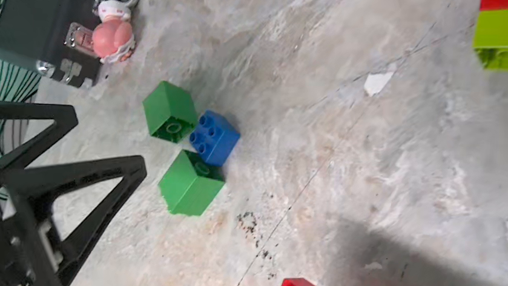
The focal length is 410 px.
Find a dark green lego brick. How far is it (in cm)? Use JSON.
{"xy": [191, 182], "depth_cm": 32.3}
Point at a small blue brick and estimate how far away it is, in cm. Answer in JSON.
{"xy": [215, 137], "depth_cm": 33.5}
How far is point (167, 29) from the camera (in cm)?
44.1
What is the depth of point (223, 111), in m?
0.36
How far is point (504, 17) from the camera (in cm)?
21.3
